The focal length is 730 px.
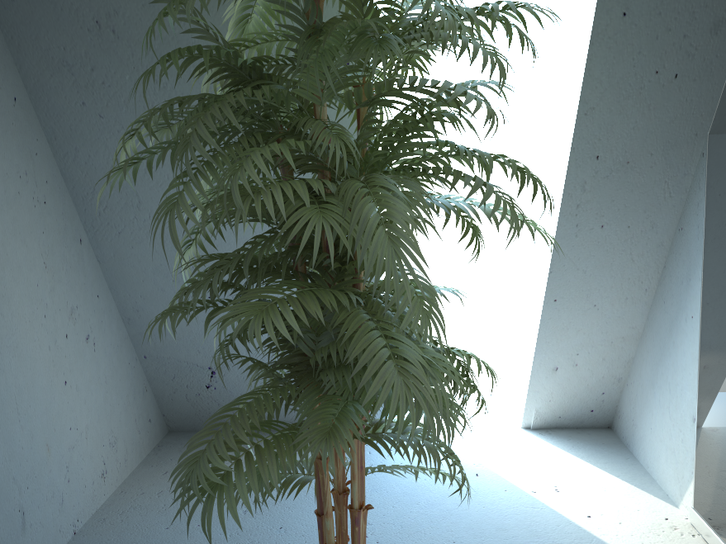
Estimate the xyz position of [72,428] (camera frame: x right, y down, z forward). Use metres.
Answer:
(-1.06, 0.57, 2.64)

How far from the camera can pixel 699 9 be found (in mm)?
2147

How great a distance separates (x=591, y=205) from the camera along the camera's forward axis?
2.66 metres

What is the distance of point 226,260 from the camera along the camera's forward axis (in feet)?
5.21

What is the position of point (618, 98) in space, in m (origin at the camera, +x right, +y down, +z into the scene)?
(0.81, -0.55, 2.35)

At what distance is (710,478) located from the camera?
2444 mm

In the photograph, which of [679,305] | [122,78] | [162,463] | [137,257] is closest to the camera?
[122,78]

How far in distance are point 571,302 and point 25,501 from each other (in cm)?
213

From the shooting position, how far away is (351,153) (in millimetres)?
1740

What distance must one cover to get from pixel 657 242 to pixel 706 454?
79 cm

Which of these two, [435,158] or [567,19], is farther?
[567,19]

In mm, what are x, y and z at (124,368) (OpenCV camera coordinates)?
(-1032, 418, 3153)

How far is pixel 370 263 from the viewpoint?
1.21 metres

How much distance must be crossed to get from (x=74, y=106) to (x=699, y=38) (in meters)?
1.97

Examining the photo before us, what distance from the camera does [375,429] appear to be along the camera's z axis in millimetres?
1683

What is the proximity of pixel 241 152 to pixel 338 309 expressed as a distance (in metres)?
0.38

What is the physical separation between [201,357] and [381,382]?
2.20m

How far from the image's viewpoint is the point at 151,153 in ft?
5.29

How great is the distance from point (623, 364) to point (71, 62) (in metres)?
2.53

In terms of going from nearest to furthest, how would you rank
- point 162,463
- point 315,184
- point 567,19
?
point 315,184 < point 567,19 < point 162,463

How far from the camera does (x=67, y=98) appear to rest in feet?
7.87

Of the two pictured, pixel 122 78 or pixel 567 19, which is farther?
pixel 567 19

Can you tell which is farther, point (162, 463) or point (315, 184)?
point (162, 463)
